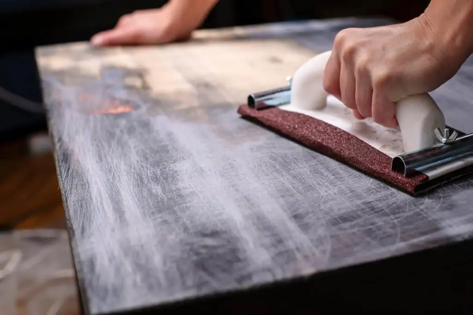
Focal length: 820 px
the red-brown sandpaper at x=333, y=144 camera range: 0.77 m
